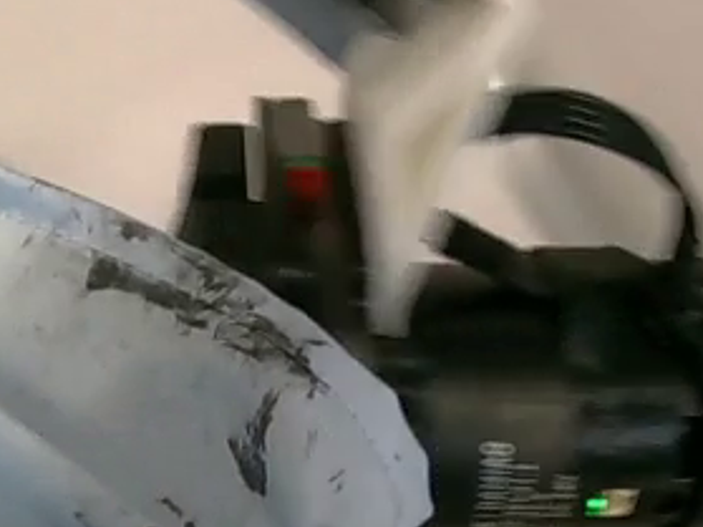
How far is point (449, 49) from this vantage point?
14.6 centimetres

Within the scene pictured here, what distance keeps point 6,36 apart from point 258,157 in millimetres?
436

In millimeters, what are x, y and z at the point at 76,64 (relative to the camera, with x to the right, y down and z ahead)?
(-155, -111, 581)

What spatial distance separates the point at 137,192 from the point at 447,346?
42.8cm

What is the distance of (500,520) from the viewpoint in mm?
174

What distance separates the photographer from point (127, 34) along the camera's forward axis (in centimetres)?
60.1

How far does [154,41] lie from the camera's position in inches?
23.97

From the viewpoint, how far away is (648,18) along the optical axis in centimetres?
65.5

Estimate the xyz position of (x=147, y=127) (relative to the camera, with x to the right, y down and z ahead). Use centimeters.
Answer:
(-11.8, -7.7, 58.8)

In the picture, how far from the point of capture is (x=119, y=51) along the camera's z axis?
595 mm

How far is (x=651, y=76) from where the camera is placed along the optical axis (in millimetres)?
675

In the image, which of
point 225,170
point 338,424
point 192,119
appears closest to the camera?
point 338,424

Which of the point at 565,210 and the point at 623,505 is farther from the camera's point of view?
the point at 565,210

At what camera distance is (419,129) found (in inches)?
5.92

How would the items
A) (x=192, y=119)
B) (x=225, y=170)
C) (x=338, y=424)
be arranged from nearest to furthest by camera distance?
(x=338, y=424), (x=225, y=170), (x=192, y=119)

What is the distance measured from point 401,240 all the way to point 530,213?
1.850 feet

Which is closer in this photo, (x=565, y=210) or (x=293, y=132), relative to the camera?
(x=293, y=132)

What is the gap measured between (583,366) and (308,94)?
0.49 m

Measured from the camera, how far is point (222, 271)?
0.15 m

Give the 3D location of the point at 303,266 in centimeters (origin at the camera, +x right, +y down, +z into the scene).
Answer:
(-0.8, 0.1, 15.9)

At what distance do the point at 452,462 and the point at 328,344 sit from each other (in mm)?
41

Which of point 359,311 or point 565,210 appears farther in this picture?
point 565,210

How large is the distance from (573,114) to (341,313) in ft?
0.17
